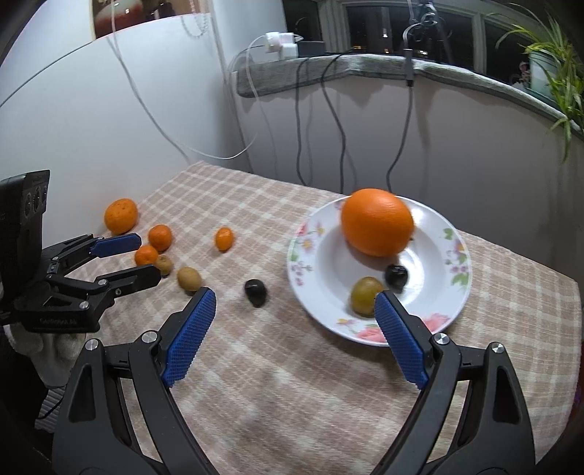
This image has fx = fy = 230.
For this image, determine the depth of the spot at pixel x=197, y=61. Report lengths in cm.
39.2 cm.
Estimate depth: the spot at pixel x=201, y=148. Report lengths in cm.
51.4 cm.
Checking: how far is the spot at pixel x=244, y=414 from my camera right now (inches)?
5.1 in.
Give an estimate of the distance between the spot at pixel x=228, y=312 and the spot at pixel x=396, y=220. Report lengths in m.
0.180 m.
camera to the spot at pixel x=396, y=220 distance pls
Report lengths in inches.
7.1 in.
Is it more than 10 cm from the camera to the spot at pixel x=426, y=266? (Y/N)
Y.
